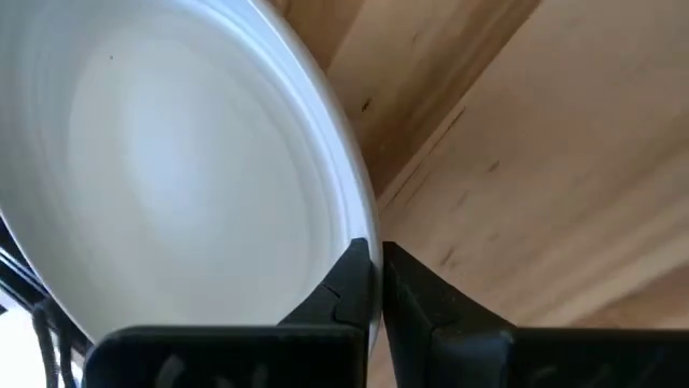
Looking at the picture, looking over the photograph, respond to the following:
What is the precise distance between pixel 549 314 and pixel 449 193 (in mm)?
64

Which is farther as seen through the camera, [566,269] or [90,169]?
[90,169]

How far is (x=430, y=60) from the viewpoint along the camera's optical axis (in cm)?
11.4

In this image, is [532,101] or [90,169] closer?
[532,101]

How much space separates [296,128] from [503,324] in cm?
9.1

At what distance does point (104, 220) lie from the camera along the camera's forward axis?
17.9 centimetres

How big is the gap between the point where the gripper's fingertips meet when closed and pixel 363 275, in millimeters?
31

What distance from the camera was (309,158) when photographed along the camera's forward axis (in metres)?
0.126

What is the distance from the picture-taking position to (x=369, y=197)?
0.306ft

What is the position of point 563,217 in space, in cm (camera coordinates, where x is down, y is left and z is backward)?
(0.7, -7.5, -11.9)

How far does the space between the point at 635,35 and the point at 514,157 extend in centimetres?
4.4

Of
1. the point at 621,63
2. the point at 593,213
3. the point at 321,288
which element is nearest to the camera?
the point at 321,288

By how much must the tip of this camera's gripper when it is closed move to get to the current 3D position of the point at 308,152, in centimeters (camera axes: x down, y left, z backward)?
(-3.5, 2.4, -1.6)

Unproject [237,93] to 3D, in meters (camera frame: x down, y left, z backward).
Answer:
(-0.039, 0.041, -0.131)

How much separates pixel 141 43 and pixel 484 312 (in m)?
0.155

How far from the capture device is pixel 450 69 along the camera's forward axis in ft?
0.369

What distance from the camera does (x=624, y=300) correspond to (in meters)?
0.124

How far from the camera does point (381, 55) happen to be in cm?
11.9

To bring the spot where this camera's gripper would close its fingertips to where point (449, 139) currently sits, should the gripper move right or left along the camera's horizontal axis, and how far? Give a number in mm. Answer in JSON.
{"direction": "right", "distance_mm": 26}

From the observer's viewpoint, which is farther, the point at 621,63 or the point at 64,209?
the point at 64,209

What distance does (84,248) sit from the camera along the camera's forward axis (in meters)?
0.181

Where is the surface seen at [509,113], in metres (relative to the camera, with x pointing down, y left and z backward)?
(-0.027, -0.052, -0.112)

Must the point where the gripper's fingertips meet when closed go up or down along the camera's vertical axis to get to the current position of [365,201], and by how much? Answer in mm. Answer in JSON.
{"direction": "up", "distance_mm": 18}

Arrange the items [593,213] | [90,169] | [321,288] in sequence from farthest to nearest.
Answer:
[90,169]
[593,213]
[321,288]

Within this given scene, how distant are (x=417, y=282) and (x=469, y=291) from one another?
0.275ft

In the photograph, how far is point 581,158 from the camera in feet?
0.359

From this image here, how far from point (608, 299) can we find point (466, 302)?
0.311 ft
